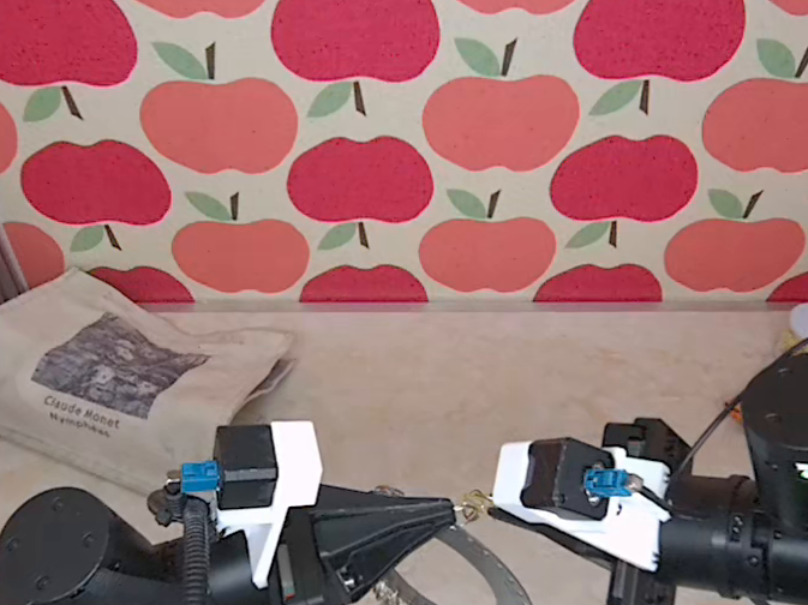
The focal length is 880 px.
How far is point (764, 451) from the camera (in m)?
0.350
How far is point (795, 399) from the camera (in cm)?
35.4
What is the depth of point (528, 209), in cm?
116.3
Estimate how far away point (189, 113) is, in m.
1.058
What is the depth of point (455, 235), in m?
1.191
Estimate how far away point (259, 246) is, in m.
1.209
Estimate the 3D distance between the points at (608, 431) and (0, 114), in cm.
90.6
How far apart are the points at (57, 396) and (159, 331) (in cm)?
19.8
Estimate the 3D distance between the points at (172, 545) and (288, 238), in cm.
77.9
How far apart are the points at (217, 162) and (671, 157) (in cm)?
57.3
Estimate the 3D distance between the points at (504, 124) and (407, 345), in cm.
31.7
